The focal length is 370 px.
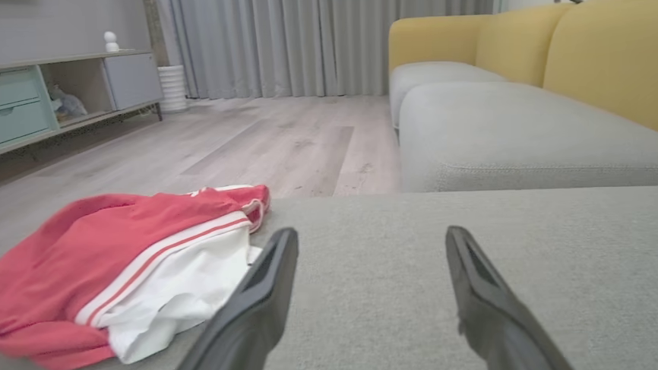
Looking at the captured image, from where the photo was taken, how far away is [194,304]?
9.75 inches

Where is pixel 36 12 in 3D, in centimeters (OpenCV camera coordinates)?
(-169.7, -100.2, 232.9)

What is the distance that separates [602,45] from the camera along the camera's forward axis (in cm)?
108.9

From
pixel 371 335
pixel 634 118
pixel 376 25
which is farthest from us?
pixel 376 25

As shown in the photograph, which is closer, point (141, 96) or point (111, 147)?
point (111, 147)

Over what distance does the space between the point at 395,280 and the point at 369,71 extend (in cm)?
356.9

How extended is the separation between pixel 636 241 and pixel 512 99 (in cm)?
85.4

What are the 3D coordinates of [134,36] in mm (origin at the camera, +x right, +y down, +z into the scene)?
(-1544, -1178, 3176)

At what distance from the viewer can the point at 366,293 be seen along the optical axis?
0.869ft

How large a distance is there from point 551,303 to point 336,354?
14.9 cm

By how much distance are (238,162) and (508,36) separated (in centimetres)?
154.8

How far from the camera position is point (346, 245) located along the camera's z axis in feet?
1.095

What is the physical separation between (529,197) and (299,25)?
11.611 feet

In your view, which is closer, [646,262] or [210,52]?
[646,262]

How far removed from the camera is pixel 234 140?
229.4 centimetres

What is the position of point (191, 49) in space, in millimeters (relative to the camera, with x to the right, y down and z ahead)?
(-1306, -1289, 3773)

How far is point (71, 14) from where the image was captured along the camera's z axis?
2576mm

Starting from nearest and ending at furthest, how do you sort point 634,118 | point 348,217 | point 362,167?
1. point 348,217
2. point 634,118
3. point 362,167

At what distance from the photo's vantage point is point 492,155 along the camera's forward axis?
2.171 feet

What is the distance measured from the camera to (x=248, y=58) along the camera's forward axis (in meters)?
3.737

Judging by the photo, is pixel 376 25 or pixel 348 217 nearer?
pixel 348 217

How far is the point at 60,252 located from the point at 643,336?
0.402 meters

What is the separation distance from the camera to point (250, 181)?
1.615m
